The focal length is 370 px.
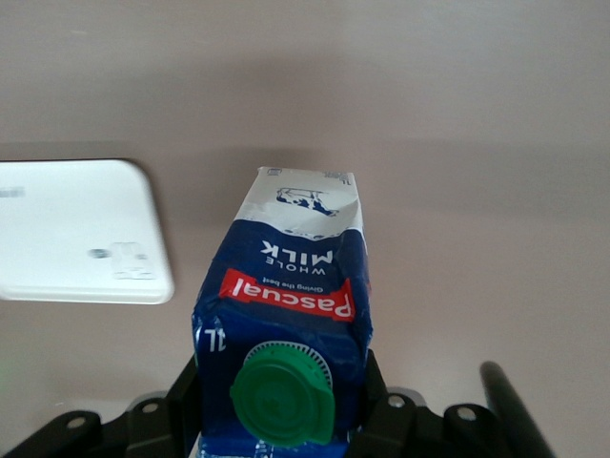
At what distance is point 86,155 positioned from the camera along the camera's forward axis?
0.464 m

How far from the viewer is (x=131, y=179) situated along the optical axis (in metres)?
0.464

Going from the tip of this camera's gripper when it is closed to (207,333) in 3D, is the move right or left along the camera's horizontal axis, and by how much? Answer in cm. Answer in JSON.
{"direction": "left", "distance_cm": 2.2}

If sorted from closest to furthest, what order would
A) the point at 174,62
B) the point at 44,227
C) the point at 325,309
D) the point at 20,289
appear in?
the point at 325,309 → the point at 174,62 → the point at 44,227 → the point at 20,289

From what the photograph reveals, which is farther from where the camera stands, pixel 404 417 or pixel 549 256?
pixel 549 256

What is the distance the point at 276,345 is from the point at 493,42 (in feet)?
1.247

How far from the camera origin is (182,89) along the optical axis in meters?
0.413

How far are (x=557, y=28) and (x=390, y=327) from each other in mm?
396

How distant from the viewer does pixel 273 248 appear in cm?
16.8

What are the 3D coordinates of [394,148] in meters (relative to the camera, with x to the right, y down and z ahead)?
(0.098, -0.093, 0.416)

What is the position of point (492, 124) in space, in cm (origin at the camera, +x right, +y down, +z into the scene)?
(19.8, -11.3, 39.2)

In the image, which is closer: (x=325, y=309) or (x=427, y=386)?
(x=325, y=309)

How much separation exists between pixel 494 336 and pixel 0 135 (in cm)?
70.8

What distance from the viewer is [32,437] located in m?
0.098

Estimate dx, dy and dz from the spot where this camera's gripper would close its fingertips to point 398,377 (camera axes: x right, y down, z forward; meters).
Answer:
(0.153, 0.168, 0.407)

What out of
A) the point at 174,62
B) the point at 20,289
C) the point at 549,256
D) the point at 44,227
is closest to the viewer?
the point at 174,62

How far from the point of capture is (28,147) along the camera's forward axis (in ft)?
1.537

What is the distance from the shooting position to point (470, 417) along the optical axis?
0.102 meters

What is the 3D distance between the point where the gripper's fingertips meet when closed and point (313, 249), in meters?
0.053

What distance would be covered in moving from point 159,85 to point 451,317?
1.552 ft

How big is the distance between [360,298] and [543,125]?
0.367 metres

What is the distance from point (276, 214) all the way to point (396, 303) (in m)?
0.350

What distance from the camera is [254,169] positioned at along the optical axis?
0.446 metres

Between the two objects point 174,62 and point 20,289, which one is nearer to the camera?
point 174,62

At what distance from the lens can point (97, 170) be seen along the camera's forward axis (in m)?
0.464

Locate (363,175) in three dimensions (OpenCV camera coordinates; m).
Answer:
(0.066, -0.065, 0.434)

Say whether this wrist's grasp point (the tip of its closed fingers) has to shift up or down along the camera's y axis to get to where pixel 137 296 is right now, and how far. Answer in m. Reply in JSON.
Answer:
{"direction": "down", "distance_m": 0.038}
